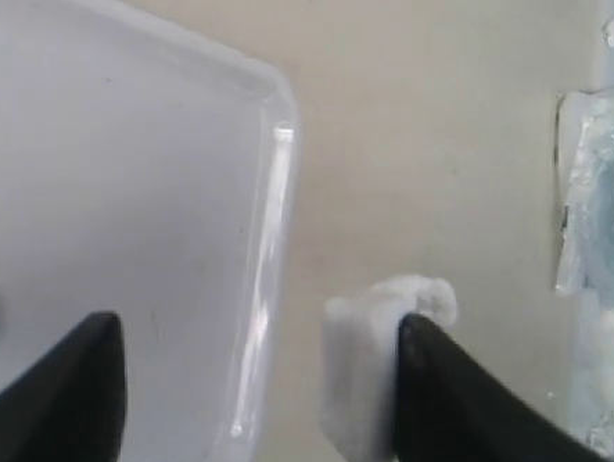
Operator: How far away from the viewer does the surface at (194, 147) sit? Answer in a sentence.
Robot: From the viewpoint of this photo, the surface at (194, 147) is 28.2cm away.
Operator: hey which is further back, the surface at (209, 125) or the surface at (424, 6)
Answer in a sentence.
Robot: In terms of distance to the camera, between the surface at (209, 125) and the surface at (424, 6) the larger belongs to the surface at (424, 6).
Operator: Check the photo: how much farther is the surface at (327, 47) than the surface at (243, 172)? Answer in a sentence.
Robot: Relative to the camera, the surface at (327, 47) is deeper than the surface at (243, 172) by 5.2cm.
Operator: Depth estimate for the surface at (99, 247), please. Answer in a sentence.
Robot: The z-distance from the camera to the surface at (99, 247) is 24.7cm.
